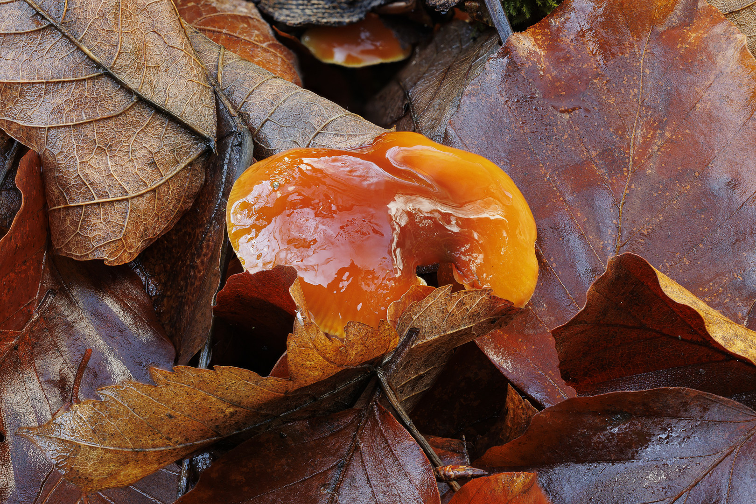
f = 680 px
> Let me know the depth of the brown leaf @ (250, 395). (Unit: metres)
0.096 m.
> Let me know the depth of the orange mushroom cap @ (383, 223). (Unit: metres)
0.117 m.
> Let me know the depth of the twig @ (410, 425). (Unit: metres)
0.106 m.
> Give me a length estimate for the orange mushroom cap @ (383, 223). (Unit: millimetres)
54 mm.
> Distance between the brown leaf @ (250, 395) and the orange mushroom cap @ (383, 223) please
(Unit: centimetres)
3.8 cm.
